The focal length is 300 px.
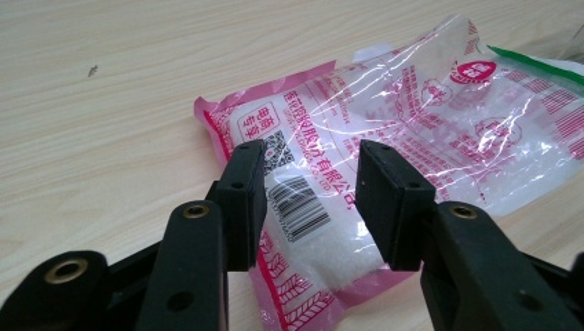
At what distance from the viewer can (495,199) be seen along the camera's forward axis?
136 millimetres

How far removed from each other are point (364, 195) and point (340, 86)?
0.084m

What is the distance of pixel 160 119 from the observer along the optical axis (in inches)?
8.56

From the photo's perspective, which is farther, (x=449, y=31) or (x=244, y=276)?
(x=449, y=31)

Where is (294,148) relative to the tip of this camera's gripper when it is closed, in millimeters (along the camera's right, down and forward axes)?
(-9, -11, 44)

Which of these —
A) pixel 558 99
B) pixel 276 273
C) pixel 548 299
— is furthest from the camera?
pixel 558 99

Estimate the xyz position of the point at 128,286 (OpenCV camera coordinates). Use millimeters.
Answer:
(-36, 27, 65)

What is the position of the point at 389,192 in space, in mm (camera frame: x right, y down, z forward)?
(27, 7, 82)

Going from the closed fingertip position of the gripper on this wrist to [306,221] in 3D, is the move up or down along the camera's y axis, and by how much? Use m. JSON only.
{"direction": "down", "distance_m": 0.024}

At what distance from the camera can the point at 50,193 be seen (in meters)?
0.176

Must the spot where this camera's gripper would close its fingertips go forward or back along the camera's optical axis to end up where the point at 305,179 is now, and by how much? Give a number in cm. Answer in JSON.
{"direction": "forward", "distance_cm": 3.7}

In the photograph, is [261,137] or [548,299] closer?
[548,299]

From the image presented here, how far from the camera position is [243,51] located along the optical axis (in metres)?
0.273

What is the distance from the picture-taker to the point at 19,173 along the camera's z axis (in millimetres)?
185

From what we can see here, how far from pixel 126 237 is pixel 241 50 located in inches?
7.47

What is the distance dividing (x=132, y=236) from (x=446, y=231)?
0.513ft

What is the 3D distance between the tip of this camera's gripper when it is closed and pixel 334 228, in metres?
0.037

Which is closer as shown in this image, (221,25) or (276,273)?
(276,273)

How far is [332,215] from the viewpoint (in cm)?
13.8

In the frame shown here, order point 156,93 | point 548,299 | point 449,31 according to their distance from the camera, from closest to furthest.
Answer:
1. point 548,299
2. point 449,31
3. point 156,93

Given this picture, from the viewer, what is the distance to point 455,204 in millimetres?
75

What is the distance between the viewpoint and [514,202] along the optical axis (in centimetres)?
13.4

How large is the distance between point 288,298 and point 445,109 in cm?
13.2

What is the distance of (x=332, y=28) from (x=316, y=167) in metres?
0.210

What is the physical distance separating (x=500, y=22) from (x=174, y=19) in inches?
13.80

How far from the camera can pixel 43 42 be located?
272 mm

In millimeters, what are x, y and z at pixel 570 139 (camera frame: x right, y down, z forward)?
(137, -13, 146)
